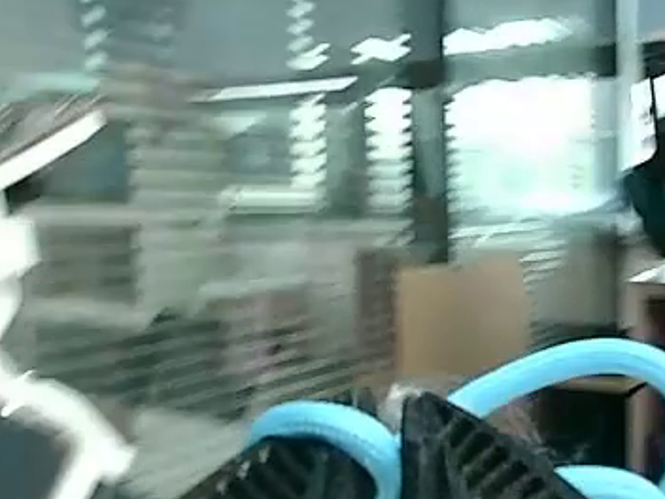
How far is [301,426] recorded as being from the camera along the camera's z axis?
0.121m

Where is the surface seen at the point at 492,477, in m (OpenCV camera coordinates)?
(0.020, 0.029, 0.106)

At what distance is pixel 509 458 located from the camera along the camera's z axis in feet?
0.363

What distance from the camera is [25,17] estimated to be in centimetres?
88.1

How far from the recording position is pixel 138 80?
3.243 feet

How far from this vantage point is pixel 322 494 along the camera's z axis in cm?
10.9

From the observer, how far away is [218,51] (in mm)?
1065

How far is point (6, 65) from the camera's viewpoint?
34.39 inches

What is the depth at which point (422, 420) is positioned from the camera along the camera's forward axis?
0.402 feet

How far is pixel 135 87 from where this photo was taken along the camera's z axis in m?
0.985
